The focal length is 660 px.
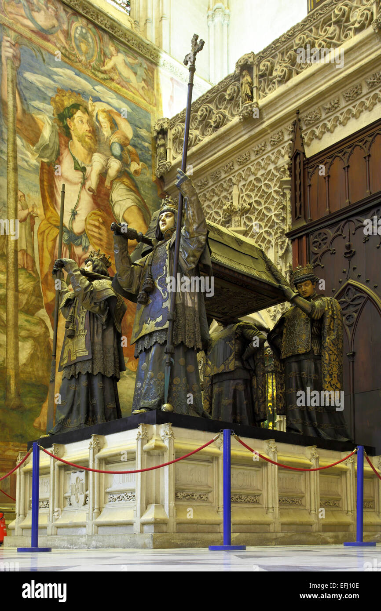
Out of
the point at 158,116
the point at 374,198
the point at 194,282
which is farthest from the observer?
the point at 158,116

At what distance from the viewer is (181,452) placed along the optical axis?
5.26m

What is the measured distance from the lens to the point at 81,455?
5805 millimetres

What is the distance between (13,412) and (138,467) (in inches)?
233

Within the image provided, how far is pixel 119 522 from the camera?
510 cm

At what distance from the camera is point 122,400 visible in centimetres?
1211

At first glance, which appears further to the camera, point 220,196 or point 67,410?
point 220,196

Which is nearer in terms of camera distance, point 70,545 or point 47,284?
point 70,545

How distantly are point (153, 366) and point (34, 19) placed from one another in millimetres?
9339

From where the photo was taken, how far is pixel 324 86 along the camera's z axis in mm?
10773

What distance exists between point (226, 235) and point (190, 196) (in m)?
1.78

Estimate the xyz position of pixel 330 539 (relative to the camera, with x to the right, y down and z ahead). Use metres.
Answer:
(1.34, 2.23, 6.34)

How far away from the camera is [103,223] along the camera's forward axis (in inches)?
505

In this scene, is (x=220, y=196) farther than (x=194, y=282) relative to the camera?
Yes

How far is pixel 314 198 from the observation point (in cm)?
1066

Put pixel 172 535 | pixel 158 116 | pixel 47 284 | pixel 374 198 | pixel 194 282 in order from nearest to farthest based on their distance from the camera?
1. pixel 172 535
2. pixel 194 282
3. pixel 374 198
4. pixel 47 284
5. pixel 158 116

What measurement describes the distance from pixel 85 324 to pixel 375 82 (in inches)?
242

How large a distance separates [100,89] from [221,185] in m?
3.31

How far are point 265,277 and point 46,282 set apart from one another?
503 centimetres

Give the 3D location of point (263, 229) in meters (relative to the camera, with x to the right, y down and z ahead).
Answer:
(1.28, -1.33, 11.60)

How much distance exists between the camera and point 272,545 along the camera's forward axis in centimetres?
562

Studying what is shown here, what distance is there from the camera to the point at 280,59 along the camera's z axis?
1176 cm

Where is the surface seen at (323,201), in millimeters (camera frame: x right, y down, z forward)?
(2101, -1641, 10508)
